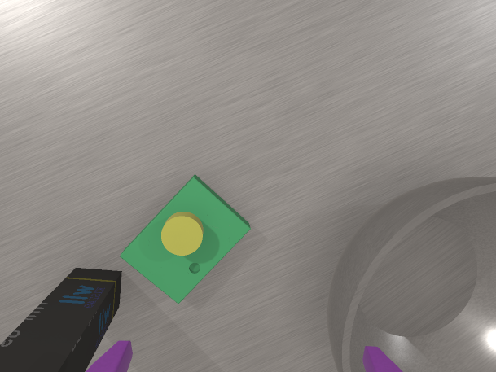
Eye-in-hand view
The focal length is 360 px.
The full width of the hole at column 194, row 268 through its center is 7 millimeters.
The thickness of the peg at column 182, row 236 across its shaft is 24 millimeters.
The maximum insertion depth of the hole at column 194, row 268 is 3 millimeters.
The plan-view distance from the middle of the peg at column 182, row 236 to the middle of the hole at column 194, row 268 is 26 millimeters.
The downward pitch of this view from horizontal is 79 degrees.
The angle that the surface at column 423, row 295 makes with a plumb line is 90 degrees.
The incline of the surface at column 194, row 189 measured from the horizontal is 0 degrees.
